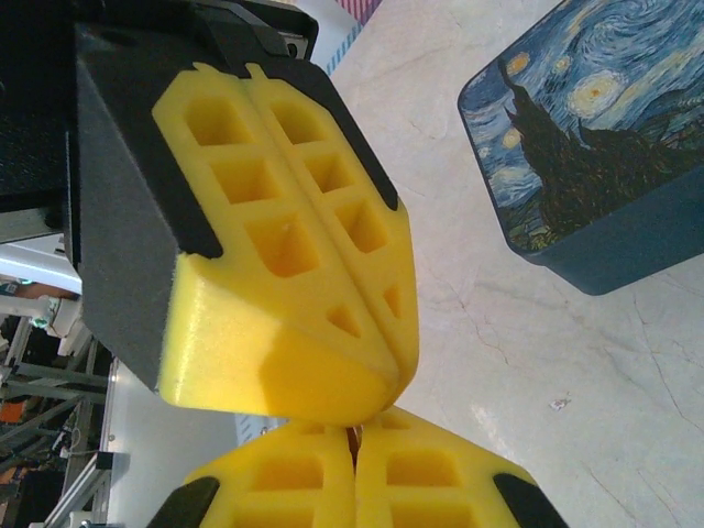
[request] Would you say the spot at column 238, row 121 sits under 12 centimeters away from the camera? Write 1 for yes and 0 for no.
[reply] 1
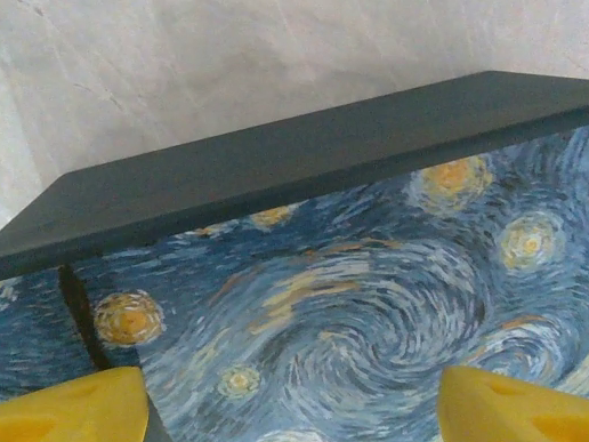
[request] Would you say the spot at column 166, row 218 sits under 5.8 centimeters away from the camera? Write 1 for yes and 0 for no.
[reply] 0
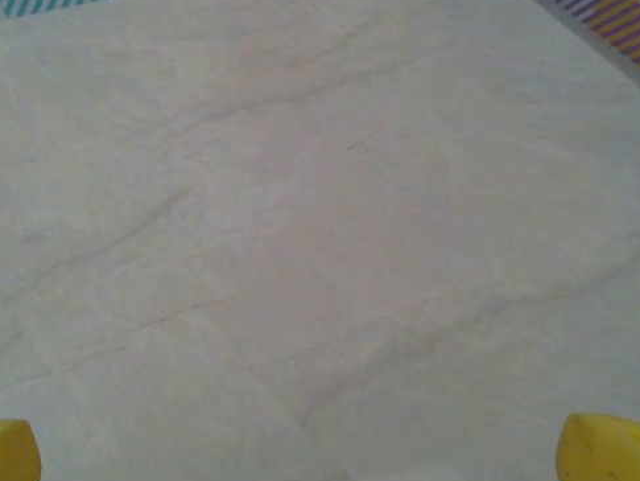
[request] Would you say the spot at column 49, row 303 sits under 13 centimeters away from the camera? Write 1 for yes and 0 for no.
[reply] 0
